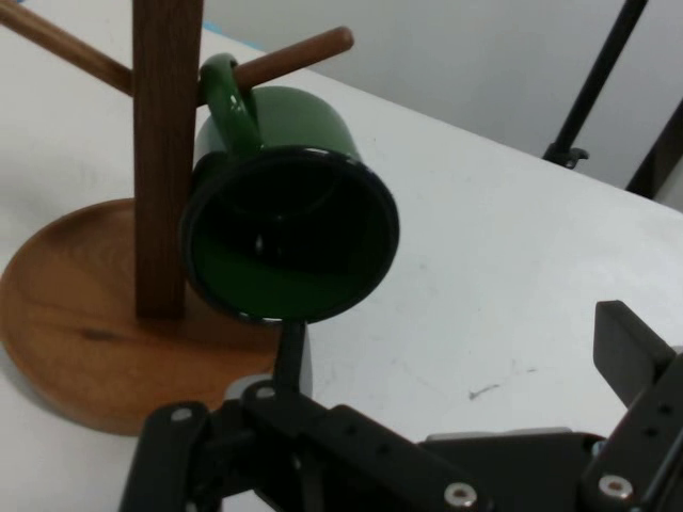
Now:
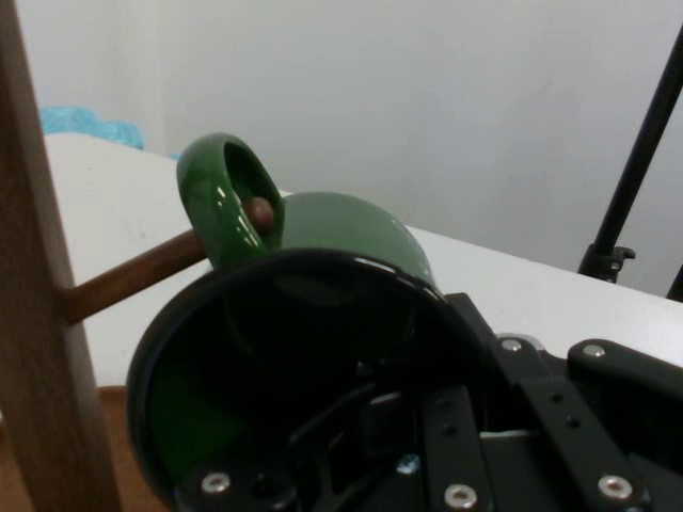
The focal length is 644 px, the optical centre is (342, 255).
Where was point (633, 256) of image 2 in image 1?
[586, 157]
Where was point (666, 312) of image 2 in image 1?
[605, 193]
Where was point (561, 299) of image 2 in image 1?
[521, 175]
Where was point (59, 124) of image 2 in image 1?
out of view
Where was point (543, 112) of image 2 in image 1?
[524, 21]
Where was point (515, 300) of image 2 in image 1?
[483, 172]
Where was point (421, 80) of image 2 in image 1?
out of view
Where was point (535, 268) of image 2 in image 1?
[502, 150]
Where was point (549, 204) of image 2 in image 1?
[519, 111]
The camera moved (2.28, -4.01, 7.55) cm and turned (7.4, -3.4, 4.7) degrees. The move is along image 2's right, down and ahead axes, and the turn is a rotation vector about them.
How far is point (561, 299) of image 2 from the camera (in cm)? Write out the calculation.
Match in image 1: (521, 175)
Lens distortion: small
Corrected for the turn = (521, 175) rotated by (-7.4, 3.4, -4.7) degrees = (557, 242)
Shift in y = 242 - 299 = -57 px
Pixels from centre = 242 - 255 = -13 px
Depth = (focal length * move down - pixels from centre * move ahead) / shift = (644 * (-4.01) - (-13) * 7.55) / (-57) = (-2582.44 - (-98.15)) / (-57) = -2484.29 / (-57) = 43.6 cm
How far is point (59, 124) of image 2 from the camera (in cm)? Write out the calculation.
Match in image 1: out of view, so can't triangulate
Depth by eye ~ 69.4 cm
